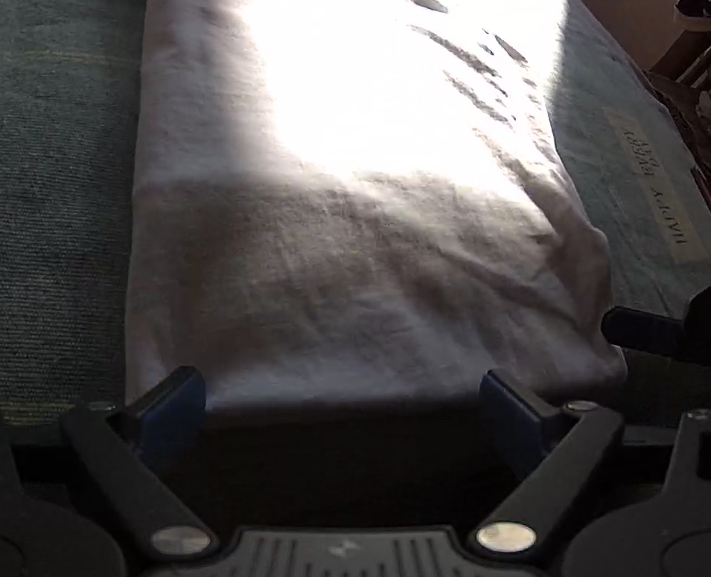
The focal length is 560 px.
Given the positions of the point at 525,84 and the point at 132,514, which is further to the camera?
the point at 525,84

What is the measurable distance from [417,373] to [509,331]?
0.175 ft

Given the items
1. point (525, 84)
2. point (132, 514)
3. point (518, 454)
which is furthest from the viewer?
point (525, 84)

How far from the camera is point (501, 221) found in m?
0.240

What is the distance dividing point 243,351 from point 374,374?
0.044 m

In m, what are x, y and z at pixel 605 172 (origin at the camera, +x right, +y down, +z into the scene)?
(0.189, -0.084, 0.380)

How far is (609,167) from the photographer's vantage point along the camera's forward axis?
0.389 metres

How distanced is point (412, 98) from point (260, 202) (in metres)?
0.113

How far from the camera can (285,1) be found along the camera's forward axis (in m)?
0.244

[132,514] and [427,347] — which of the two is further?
[427,347]

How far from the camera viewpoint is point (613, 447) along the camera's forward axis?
8.5 cm

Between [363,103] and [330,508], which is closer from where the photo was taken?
[330,508]

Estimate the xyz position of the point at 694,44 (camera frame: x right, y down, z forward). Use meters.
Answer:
(0.825, -0.566, 1.053)

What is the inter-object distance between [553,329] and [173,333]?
0.525 ft

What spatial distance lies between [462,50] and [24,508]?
12.01 inches

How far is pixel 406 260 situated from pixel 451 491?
0.087 m

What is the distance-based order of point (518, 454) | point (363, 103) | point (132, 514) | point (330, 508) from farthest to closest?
point (363, 103)
point (330, 508)
point (518, 454)
point (132, 514)

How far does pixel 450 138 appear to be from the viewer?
0.250 meters

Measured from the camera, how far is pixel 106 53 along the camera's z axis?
203 mm

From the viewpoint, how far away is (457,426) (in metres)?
0.201

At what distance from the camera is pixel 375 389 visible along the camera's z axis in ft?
0.574

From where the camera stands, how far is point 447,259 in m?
0.213

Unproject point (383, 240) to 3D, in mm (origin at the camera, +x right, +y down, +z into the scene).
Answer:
(10, -17, 199)
